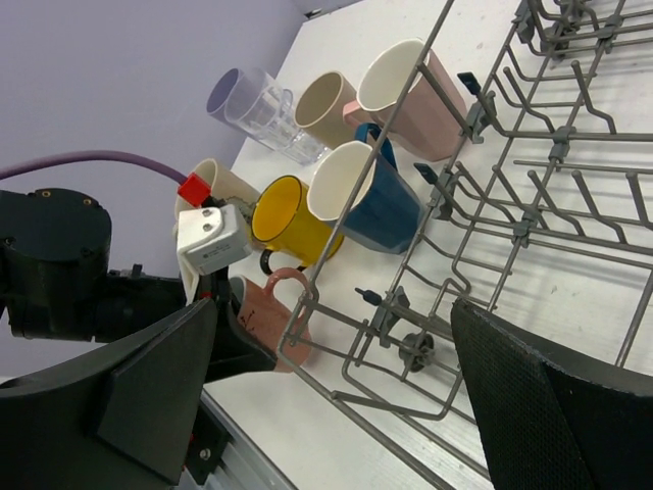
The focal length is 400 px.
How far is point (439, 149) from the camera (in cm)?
41.8
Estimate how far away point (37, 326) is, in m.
0.279
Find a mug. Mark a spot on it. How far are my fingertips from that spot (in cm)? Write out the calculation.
Where the fingertips would meet: pixel (330, 299), depth ≈ 14.9 cm
Mug: pixel (293, 230), depth ≈ 44.8 cm
Forward = object depth - fingertip depth = 44.8 - 14.9 = 29.9 cm
Right of the fingertips ≈ -4.5 cm
Down from the fingertips ≈ -4.1 cm
Distance = sqrt(forward^2 + right^2 + down^2) = sqrt(29.9^2 + (-4.5)^2 + (-4.1)^2) = 30.5 cm
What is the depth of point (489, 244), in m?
0.370
